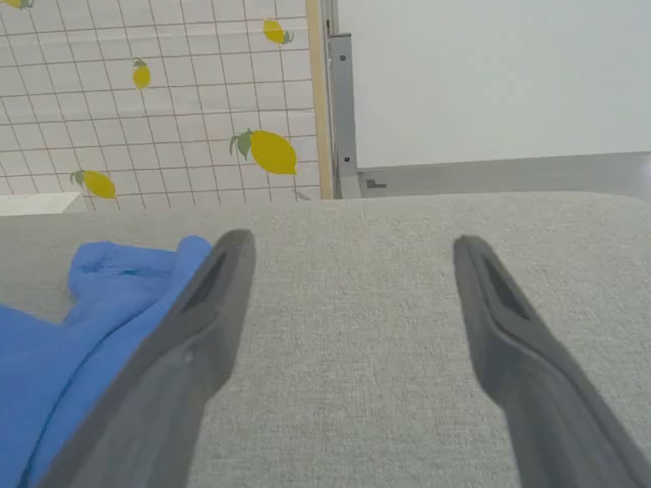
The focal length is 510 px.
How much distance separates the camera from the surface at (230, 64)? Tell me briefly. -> Looks like 82.2 cm.
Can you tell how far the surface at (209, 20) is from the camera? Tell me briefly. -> Around 78.3 cm.
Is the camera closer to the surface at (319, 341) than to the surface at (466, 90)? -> Yes.
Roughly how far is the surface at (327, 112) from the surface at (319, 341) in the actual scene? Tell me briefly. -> My estimate is 66.1 cm.
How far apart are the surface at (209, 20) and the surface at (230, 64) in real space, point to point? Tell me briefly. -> My estimate is 7.6 cm.
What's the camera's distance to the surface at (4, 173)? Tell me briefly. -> 94.1 cm.
